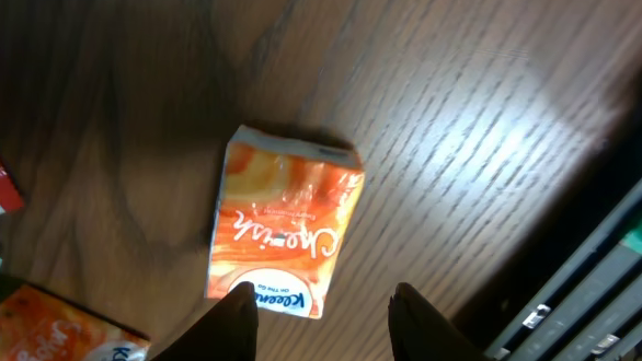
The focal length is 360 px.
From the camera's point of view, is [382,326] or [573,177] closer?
[573,177]

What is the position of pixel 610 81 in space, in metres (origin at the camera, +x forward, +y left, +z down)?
(0.138, -0.114, -0.039)

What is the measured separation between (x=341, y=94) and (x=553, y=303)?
13.3cm

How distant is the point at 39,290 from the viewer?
0.616ft

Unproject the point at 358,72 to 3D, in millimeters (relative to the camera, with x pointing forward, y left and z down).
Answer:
(140, -15, -43)

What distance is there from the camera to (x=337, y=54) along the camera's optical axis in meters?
0.138

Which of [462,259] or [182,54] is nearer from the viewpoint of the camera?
[182,54]

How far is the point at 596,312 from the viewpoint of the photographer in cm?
16.1

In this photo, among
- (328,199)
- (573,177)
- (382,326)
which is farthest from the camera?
(382,326)

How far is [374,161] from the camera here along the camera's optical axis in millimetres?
154

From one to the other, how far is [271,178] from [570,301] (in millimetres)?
143

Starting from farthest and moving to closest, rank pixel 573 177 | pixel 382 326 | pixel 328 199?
pixel 382 326, pixel 573 177, pixel 328 199

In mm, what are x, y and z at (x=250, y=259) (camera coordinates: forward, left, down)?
(143, 28, 32)

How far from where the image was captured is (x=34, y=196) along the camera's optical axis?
0.544 ft

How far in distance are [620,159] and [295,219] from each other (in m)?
0.137

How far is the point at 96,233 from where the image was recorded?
0.173 m

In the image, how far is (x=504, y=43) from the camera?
0.440ft

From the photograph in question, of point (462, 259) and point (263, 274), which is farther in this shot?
point (462, 259)

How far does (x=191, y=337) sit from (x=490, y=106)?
0.135 m

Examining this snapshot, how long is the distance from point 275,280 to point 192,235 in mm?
53

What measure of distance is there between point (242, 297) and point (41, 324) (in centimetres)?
15.0

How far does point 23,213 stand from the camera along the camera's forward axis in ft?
0.557

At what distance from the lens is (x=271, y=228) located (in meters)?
0.137
